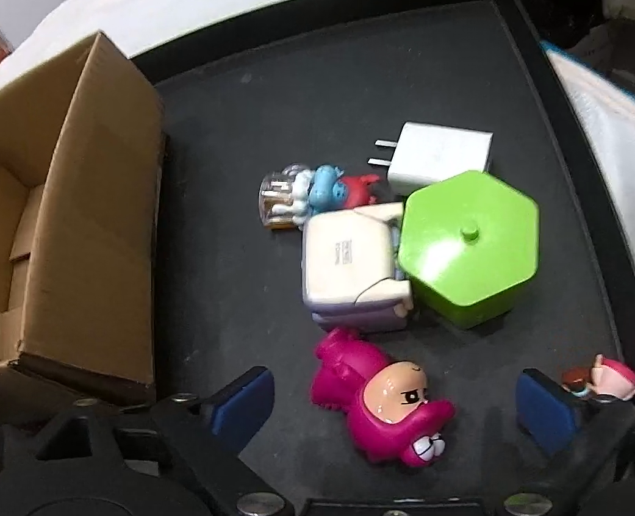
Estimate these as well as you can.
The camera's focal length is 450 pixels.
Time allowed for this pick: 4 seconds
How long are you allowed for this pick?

You are allowed 4 seconds for this pick.

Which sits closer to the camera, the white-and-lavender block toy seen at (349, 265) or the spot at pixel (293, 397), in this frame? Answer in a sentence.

I'd say the white-and-lavender block toy seen at (349, 265).

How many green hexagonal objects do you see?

There is one green hexagonal object.

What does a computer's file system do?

A file system organises how data is stored, named and found on a storage device.

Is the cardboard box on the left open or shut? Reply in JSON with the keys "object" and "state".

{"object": "cardboard box", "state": "open"}

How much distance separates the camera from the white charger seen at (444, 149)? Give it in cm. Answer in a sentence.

The white charger seen at (444, 149) sits about 20.7 centimeters away.

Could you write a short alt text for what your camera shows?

Small toys, a white plug adapter and a green six-sided object lie on a dark surface beside a cardboard box, with gripper fingers in the foreground.

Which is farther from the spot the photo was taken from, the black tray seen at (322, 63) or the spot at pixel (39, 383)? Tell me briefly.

Looks like the black tray seen at (322, 63).

